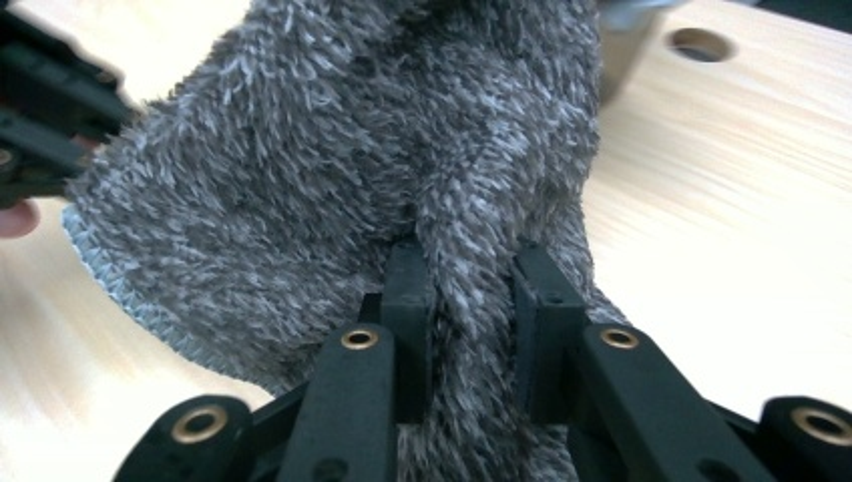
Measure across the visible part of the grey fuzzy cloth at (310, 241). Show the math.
Physical size ≈ 11.7 cm
Opposite edges: (73, 241), (585, 241)
Size in pixels = 585 - 73 = 512 px
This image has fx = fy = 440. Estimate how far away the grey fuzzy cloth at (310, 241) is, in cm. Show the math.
Depth = focal length × physical size / size in pixels = 440 × 11.7 / 512 = 10.1 cm
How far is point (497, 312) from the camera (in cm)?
8.5
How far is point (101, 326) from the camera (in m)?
0.224
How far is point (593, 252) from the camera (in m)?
0.241
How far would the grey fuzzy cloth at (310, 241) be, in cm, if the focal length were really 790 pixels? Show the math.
Depth = focal length × physical size / size in pixels = 790 × 11.7 / 512 = 18.1 cm
